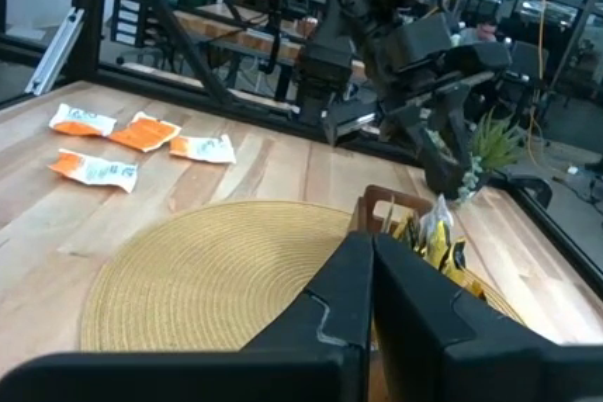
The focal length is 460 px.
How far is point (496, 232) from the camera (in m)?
0.603
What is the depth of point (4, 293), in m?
0.289
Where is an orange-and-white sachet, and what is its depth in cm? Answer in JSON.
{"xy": [82, 167], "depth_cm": 46.0}
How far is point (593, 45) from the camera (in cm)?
389.6
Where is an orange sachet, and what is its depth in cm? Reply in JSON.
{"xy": [148, 132], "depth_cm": 56.8}
